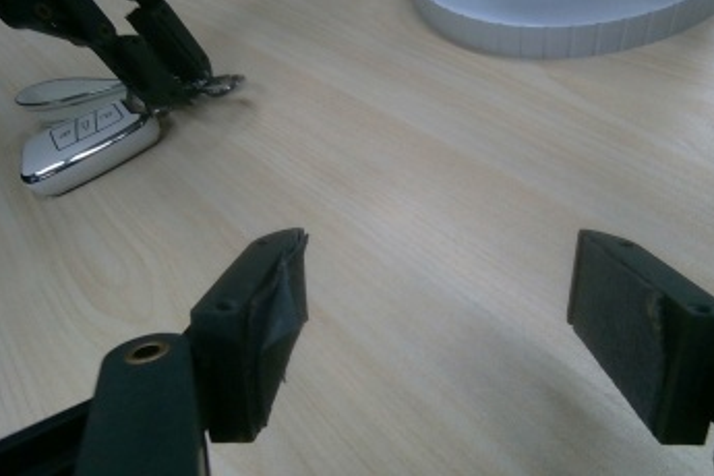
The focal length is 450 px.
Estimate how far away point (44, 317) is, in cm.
18.0
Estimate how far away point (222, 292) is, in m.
0.072
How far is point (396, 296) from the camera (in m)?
0.152
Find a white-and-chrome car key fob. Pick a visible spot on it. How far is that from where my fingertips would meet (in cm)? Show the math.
Where the fingertips would meet: at (432, 253), depth ≈ 11.2 cm
White-and-chrome car key fob: at (96, 139), depth ≈ 21.1 cm
Forward = object depth - fingertip depth = 21.1 - 11.2 = 9.9 cm
Right of the fingertips ≈ -15.1 cm
Down from the fingertips ≈ -4.8 cm
Distance = √(forward² + right² + down²) = √(9.9² + (-15.1)² + (-4.8)²) = 18.7 cm
